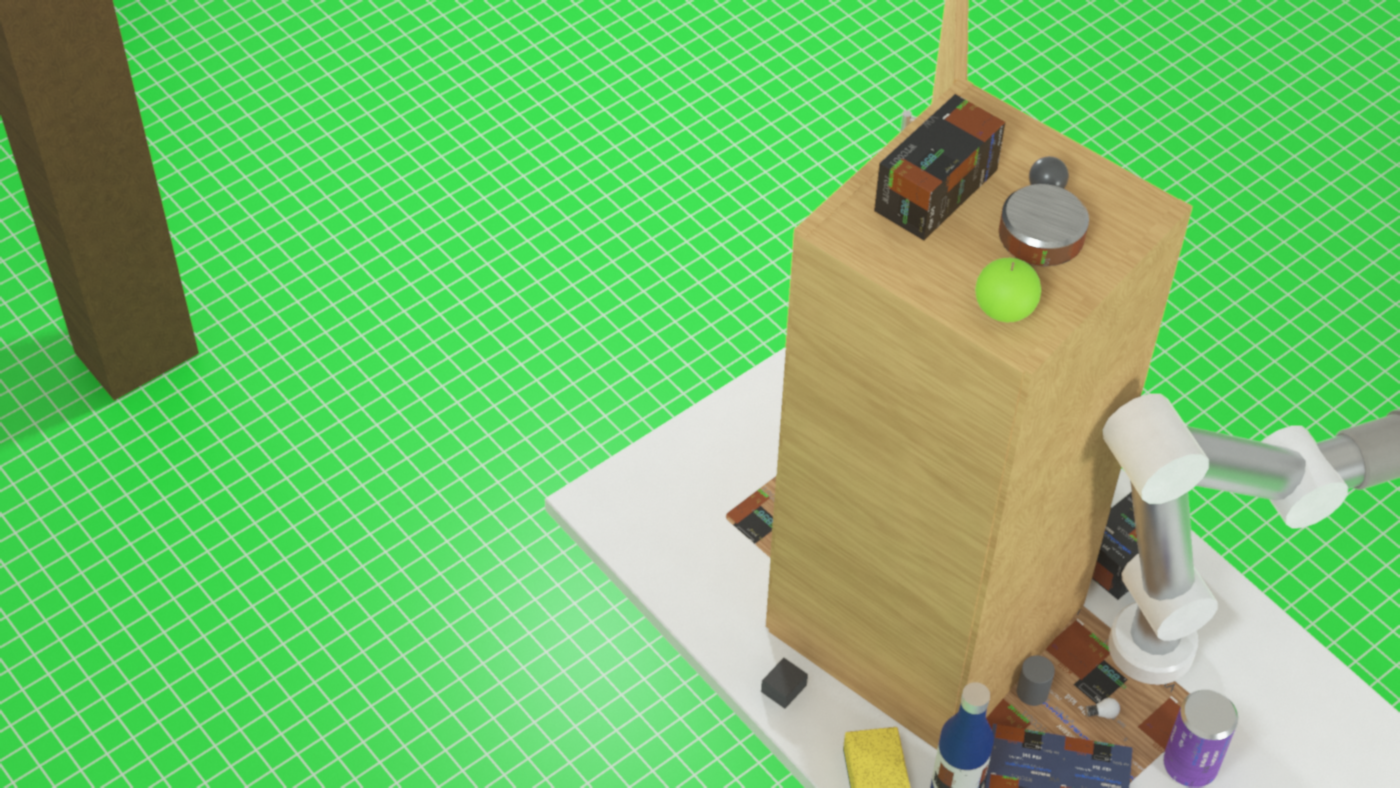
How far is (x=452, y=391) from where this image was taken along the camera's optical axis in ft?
12.812

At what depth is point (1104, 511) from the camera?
105.39 inches

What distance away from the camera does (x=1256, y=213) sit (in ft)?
13.763

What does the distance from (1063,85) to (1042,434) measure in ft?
7.316

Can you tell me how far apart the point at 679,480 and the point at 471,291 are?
118.4cm

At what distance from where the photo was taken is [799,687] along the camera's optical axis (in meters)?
2.753

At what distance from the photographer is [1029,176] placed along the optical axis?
2.278 m

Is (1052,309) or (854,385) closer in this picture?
(1052,309)

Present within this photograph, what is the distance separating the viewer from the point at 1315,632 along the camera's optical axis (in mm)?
3632

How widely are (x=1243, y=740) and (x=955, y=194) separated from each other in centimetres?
87.8

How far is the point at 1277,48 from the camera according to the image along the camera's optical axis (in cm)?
447.0

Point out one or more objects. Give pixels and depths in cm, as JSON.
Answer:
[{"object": "box", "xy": [939, 166], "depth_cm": 221.7}]

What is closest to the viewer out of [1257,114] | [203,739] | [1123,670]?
[1123,670]

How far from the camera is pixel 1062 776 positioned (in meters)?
2.683

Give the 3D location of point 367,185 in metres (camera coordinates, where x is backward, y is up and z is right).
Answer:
(-4.201, 0.383, -0.611)

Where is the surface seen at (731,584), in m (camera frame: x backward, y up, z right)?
(-2.864, -0.239, 0.039)

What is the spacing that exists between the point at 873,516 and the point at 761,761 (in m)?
1.076
